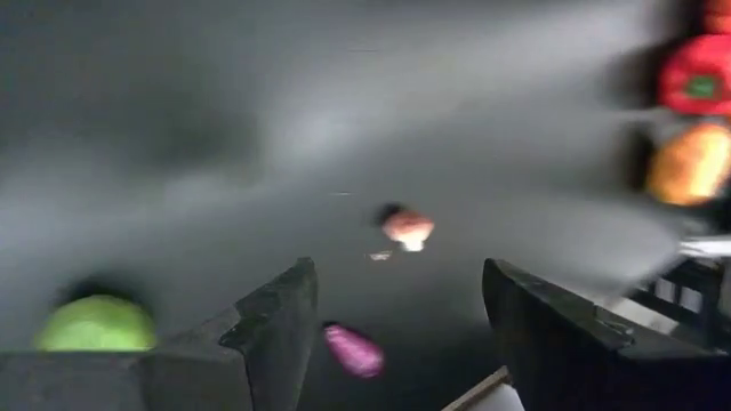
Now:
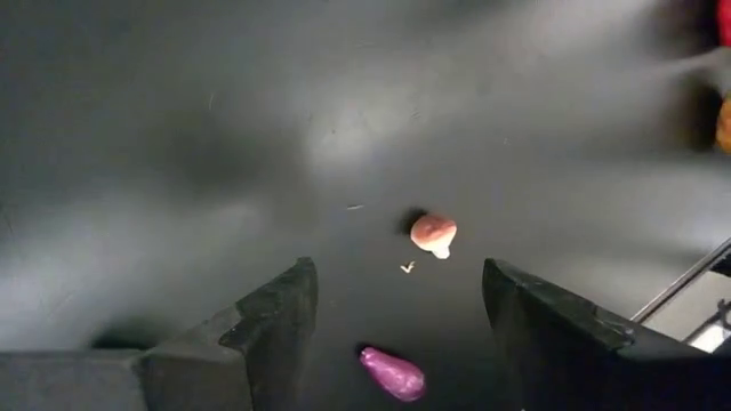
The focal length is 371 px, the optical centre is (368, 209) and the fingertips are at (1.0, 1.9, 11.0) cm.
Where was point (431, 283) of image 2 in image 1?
[400, 272]
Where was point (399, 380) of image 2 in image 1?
[360, 357]
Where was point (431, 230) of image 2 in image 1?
[405, 224]
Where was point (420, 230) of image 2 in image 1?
[394, 224]
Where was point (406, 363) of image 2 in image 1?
[368, 342]
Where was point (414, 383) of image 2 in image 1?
[373, 360]
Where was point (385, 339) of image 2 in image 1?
[350, 318]
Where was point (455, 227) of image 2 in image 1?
[431, 225]
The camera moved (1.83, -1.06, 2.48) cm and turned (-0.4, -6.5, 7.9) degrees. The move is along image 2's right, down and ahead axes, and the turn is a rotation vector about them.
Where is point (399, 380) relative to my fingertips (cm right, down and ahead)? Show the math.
In image 1: (360, 357)
Lens distortion: small
Corrected for the turn = (360, 357) rotated by (0.4, 6.5, -7.9) degrees = (422, 352)
Disparity in y = 352 - 380 = -28 px
Pixels from centre = 352 - 209 = 143 px
Depth = (focal length * move down - pixels from centre * move ahead) / disparity = (371 * (-1.06) - 143 * 2.48) / (-28) = (-393.26 - 354.64) / (-28) = -747.9 / (-28) = 26.7 cm
Right of the camera = (x - centre x) * depth / focal length = (399 - 368) * 26.7 / 371 = 2.2 cm
Down from the camera = (y - centre y) * depth / focal length = (380 - 209) * 26.7 / 371 = 12.3 cm
Offset = (right, down, depth) - fingertips = (2.2, 12.3, 26.7) - (1.0, 1.9, 11.0) = (1.2, 10.4, 15.7) cm
Between the fingers? no
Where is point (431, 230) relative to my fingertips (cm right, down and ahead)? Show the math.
In image 1: (405, 224)
Lens distortion: small
Corrected for the turn = (405, 224) rotated by (0.4, 6.5, -7.9) degrees = (450, 213)
Disparity in x = 450 - 431 = 19 px
Pixels from centre = 450 - 368 = 82 px
Depth = (focal length * move right - pixels from centre * move ahead) / disparity = (371 * 1.83 - 82 * 2.48) / 19 = (678.93 - 203.36) / 19 = 475.57 / 19 = 25.0 cm
Right of the camera = (x - centre x) * depth / focal length = (431 - 368) * 25.0 / 371 = 4.2 cm
Down from the camera = (y - centre y) * depth / focal length = (230 - 209) * 25.0 / 371 = 1.4 cm
Offset = (right, down, depth) - fingertips = (4.2, 1.4, 25.0) - (1.0, 1.9, 11.0) = (3.2, -0.5, 14.0) cm
Between the fingers? no
